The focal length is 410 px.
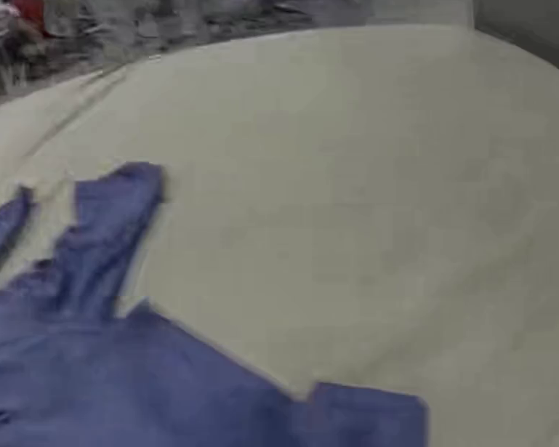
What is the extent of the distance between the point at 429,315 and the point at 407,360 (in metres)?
0.05

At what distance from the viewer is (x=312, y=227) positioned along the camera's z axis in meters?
0.45

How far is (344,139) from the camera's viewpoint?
601 millimetres

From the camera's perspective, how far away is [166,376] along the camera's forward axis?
0.990 ft

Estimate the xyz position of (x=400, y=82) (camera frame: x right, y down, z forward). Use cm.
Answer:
(24.1, -28.7, 78.9)

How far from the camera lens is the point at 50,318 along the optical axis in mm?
367

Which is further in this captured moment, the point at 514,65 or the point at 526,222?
the point at 514,65

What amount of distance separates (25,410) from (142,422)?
0.12 meters

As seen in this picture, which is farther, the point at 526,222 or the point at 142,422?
the point at 526,222

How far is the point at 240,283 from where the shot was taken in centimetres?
39.0

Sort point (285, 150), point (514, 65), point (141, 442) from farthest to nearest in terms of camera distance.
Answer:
point (514, 65)
point (285, 150)
point (141, 442)

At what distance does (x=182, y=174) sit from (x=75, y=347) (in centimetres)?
30.9

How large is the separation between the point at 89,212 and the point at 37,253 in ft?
0.29

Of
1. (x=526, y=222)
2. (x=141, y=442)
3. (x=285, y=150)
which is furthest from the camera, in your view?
(x=285, y=150)

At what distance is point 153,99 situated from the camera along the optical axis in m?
0.89

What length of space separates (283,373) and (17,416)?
0.23 m

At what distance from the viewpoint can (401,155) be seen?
550mm

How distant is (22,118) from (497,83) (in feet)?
4.02

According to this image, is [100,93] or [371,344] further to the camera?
[100,93]

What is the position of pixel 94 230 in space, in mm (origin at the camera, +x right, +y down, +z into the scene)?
(-222, 3, 468)

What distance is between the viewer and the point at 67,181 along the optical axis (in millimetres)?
624

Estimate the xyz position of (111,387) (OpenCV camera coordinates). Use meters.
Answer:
(-0.136, 0.130, 0.296)

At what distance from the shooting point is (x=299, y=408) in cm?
27.4
